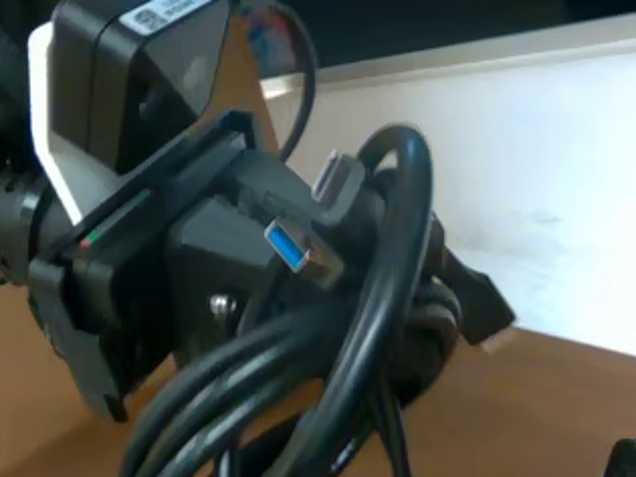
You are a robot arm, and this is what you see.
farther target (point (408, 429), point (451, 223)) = Point (451, 223)
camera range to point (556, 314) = 0.866 m
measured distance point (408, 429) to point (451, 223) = 0.306 m
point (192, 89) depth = 0.189 m
